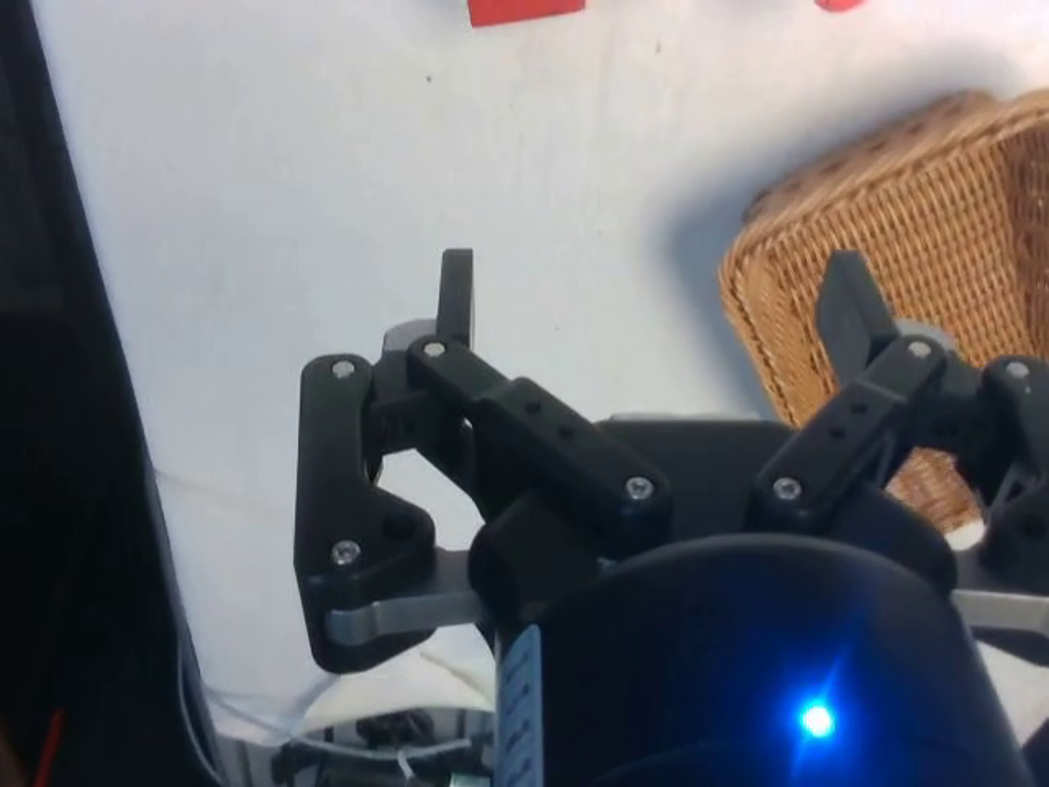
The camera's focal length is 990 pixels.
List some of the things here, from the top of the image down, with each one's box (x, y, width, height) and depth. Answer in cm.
1. brown wicker basket: [720, 90, 329, 441]; 55.0 cm
2. red object: [33, 708, 31, 79]; 106.4 cm

